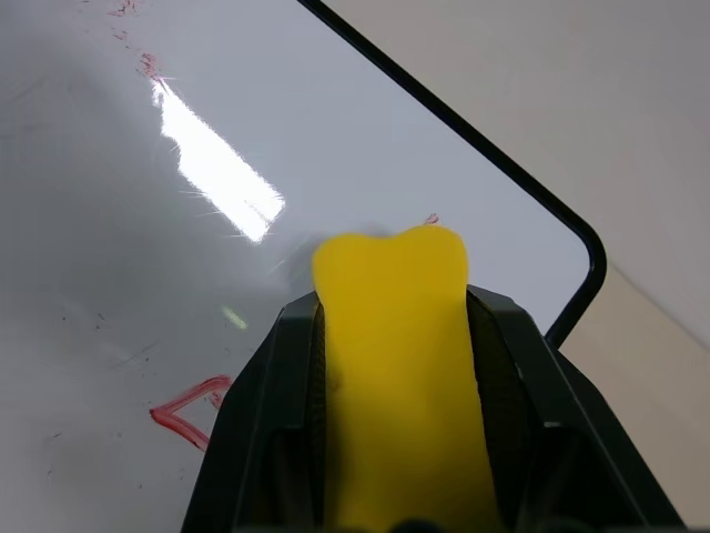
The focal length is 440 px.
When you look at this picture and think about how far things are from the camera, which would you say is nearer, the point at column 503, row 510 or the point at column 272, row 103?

The point at column 503, row 510

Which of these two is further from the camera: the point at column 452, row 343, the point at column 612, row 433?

The point at column 452, row 343

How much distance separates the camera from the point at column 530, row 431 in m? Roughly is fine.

0.06 meters

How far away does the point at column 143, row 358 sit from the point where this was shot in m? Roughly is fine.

0.11 meters

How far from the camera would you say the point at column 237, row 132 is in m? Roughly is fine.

0.12 meters

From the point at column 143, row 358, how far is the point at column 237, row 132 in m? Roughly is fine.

0.07 meters

